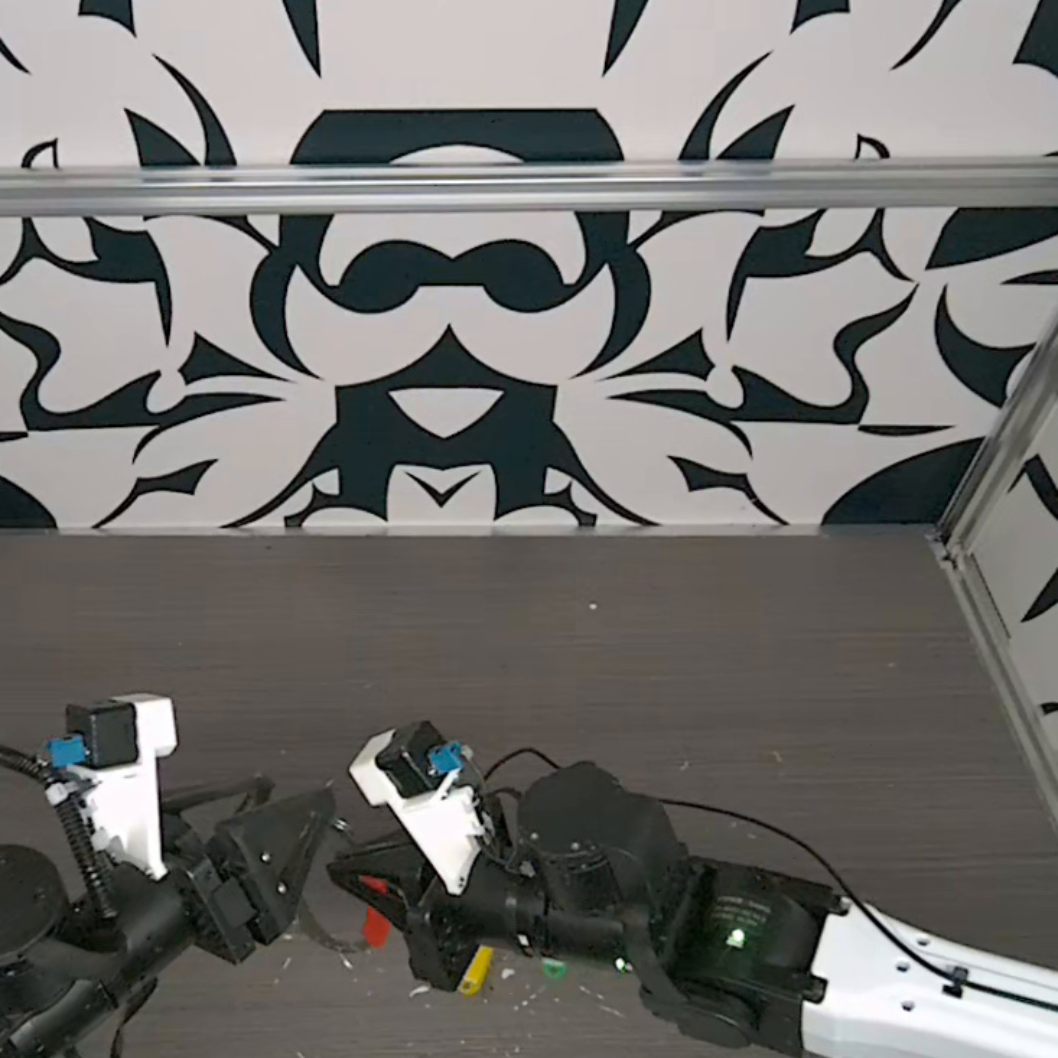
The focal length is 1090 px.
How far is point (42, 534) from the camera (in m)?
1.27
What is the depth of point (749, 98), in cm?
91.1
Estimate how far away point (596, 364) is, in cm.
112.0
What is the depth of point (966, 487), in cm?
122.2
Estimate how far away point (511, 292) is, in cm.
105.4
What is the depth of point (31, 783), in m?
0.53
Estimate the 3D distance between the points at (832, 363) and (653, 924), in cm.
79.6
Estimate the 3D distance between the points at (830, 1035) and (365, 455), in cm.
81.9
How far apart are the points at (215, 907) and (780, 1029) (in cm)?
28.0
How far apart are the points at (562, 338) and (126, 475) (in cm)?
49.6
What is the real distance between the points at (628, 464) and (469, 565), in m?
0.21
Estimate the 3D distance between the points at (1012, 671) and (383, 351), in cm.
75.1
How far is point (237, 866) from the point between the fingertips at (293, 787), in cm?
7.5
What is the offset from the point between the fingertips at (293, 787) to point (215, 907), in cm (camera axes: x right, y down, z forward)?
-3.1, 4.9, -8.9
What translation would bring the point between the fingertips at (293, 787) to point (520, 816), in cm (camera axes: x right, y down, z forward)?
12.0, 0.1, -10.3
